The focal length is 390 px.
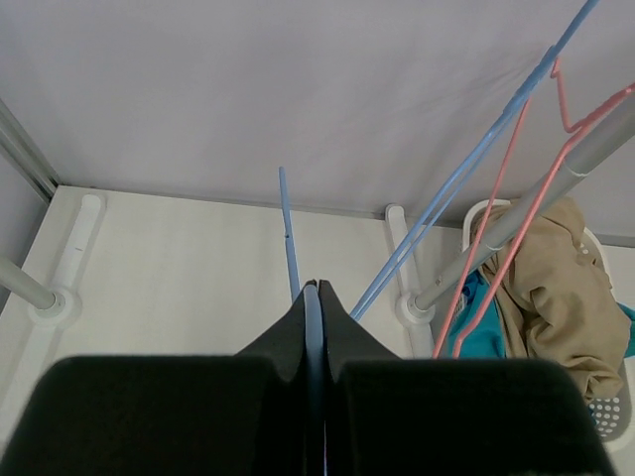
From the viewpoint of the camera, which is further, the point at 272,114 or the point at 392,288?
the point at 392,288

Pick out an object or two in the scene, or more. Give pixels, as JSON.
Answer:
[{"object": "hanger", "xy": [289, 228]}]

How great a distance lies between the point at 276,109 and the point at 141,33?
166mm

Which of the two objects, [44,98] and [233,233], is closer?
[44,98]

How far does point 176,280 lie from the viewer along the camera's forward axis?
1.934 feet

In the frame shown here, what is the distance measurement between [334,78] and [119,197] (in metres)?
0.416

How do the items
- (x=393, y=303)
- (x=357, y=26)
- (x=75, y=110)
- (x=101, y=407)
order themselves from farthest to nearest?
1. (x=393, y=303)
2. (x=75, y=110)
3. (x=357, y=26)
4. (x=101, y=407)

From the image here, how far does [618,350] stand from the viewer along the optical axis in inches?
20.01

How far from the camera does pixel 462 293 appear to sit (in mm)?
541

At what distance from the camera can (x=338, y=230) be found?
0.670m

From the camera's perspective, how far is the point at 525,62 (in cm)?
42.1

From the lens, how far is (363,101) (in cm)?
47.5

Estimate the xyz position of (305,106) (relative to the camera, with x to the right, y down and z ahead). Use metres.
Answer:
(-0.020, -0.168, 0.484)

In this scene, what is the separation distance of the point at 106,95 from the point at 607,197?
0.778m

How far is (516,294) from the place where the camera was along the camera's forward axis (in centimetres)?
52.4

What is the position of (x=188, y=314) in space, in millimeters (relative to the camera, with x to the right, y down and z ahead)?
(-195, 108, 567)

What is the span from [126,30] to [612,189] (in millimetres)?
731

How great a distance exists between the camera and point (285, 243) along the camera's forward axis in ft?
2.080
